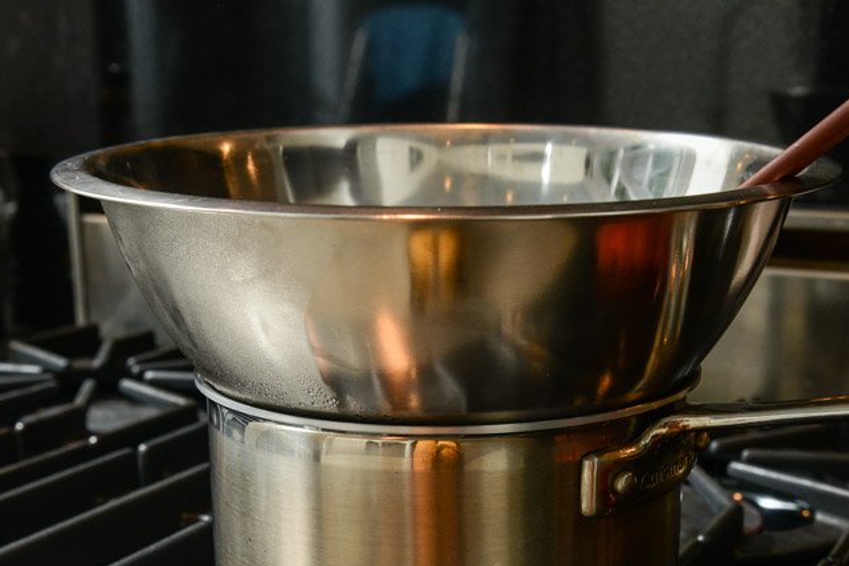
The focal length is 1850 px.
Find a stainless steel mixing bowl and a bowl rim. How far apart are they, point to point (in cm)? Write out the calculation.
Stainless steel mixing bowl: pixel (444, 264), depth ≈ 63.6 cm
Bowl rim: pixel (207, 204), depth ≈ 63.4 cm
Offset across the image ≈ 8.4 cm
Depth offset = 63.6 − 63.4 = 0.2 cm
Straight-line distance = √(offset across the image² + depth offset²) = √(8.4² + 0.2²) = 8.4 cm
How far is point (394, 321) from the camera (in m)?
0.648
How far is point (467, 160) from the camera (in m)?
0.902
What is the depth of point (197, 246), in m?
0.652
